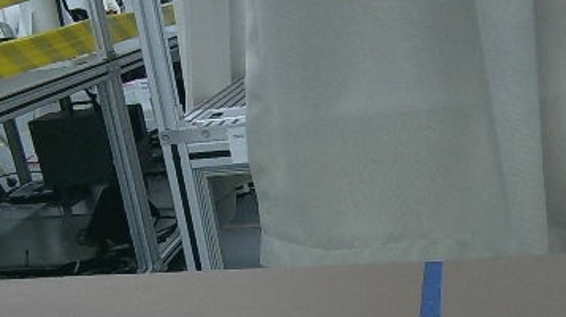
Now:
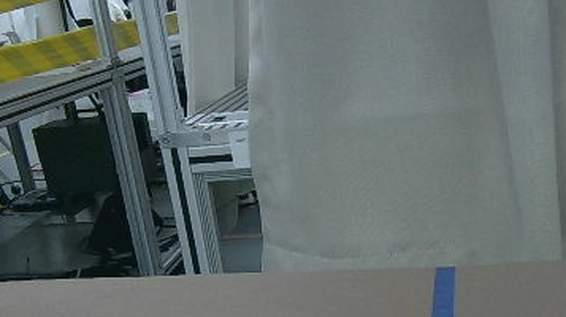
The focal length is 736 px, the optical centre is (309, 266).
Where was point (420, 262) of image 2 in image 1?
[412, 253]
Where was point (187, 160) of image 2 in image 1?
[187, 156]
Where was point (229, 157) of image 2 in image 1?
[227, 153]
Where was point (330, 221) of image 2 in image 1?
[326, 213]
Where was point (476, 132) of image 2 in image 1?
[465, 127]
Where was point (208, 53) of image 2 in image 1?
[205, 49]
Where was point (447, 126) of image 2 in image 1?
[438, 121]
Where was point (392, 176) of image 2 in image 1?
[385, 170]
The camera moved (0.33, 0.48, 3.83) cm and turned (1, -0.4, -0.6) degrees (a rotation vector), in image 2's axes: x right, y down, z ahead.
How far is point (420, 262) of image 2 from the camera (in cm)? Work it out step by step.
In image 1: (412, 253)
Lens distortion: small
With the camera's turn undone = (412, 253) rotated by (-1, 0.4, 0.6) degrees = (417, 267)
Disparity in y = 267 − 262 = 5 px, too small to triangulate
Depth by eye ≈ 101.2 cm
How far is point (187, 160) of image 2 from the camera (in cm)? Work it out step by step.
In image 1: (187, 156)
Lens distortion: small
With the camera's turn undone = (187, 156) rotated by (-1, 0.4, 0.6) degrees = (194, 168)
Disparity in y = 168 − 160 = 8 px, too small to triangulate
Depth by eye ≈ 103.7 cm
